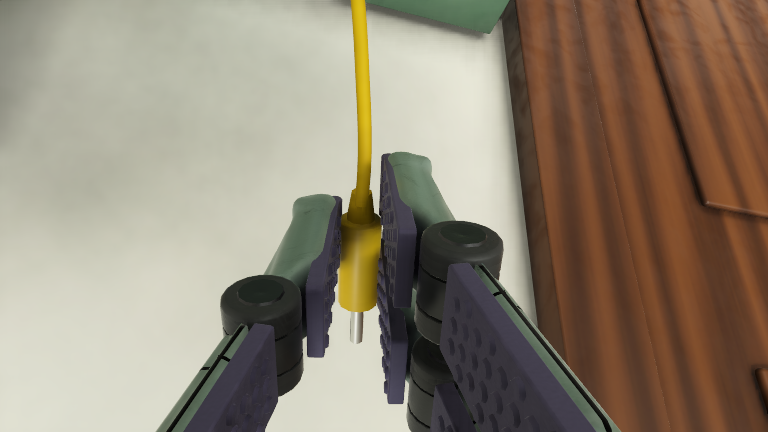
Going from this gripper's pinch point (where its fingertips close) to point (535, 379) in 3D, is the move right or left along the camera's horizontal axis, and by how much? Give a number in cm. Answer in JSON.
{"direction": "right", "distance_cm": 2.4}

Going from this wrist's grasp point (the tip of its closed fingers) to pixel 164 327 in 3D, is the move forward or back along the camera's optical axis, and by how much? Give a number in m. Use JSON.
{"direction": "forward", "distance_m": 0.163}

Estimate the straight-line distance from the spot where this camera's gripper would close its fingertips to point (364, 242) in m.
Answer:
0.006

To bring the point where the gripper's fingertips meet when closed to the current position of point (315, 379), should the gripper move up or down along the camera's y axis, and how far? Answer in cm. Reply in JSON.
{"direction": "down", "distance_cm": 8.9}

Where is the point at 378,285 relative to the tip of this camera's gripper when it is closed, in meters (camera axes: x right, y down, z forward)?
(0.005, 0.010, 0.011)

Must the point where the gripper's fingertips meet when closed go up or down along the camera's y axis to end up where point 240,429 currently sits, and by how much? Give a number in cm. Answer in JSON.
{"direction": "down", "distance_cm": 2.2}

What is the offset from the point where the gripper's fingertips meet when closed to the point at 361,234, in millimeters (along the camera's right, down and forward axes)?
(0, -5, 4)

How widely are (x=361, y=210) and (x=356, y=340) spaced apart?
0.151ft

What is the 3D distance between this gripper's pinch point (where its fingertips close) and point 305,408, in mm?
197

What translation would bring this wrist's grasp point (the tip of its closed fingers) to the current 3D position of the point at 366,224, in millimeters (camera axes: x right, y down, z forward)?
(2, -7, 6)

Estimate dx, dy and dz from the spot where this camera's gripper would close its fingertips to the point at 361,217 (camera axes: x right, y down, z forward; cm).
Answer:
(0.0, -0.9, 0.5)

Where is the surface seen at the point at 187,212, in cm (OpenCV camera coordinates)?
(-13.0, -0.2, 32.9)

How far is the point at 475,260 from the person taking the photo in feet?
0.275

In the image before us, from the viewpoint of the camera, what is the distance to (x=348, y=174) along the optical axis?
377 mm

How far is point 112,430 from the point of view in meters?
0.263

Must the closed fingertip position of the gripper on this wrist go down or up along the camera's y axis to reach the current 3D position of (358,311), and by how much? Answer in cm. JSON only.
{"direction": "down", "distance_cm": 1.8}

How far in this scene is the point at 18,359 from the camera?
0.266 m

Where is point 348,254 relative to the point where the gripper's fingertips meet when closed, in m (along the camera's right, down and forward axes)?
(-0.004, 0.001, 0.008)
